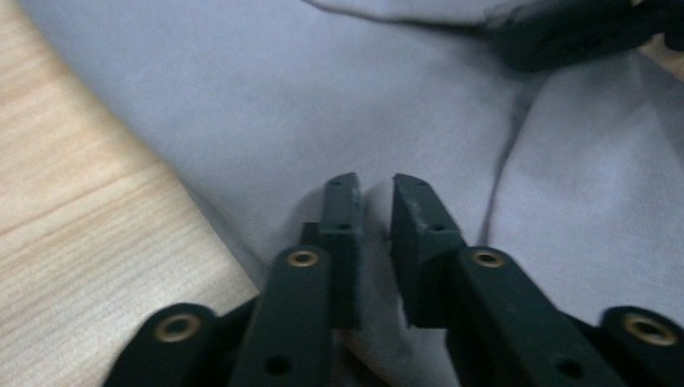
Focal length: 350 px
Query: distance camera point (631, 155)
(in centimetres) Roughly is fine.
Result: 11 centimetres.
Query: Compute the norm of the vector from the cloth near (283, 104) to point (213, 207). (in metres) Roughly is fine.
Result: 0.04 metres.
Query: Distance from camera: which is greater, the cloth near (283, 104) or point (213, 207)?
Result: The cloth near (283, 104).
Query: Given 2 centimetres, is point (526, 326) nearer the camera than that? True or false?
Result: False.
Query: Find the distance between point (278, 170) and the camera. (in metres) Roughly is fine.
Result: 0.10 metres.
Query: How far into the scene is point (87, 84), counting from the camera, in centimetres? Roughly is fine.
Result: 12 centimetres.
